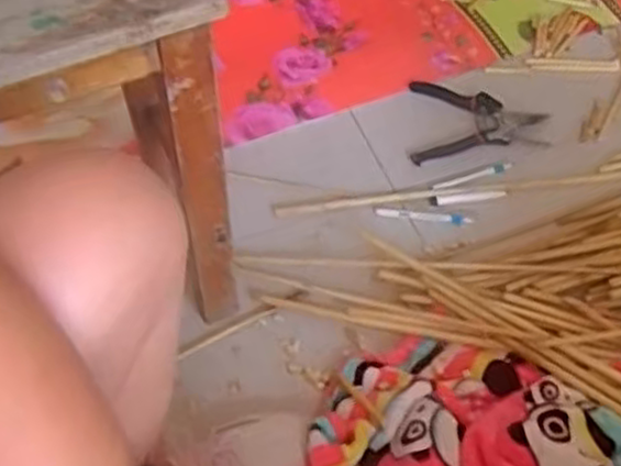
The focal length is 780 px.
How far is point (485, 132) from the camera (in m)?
1.065
